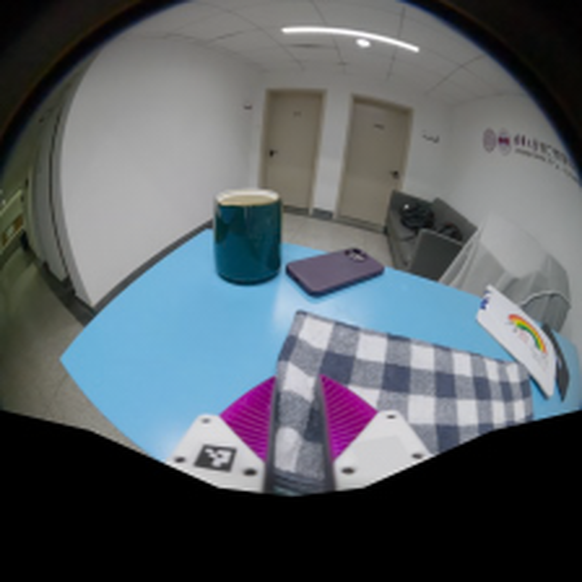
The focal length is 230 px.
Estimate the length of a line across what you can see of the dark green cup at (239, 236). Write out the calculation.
Real size ≈ 8.9 cm
Endpoints: (214, 236), (279, 236)
Size in the image = 279 - 214 = 65 px
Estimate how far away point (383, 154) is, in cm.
279.9
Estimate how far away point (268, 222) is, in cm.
28.5
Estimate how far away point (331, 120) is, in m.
2.629
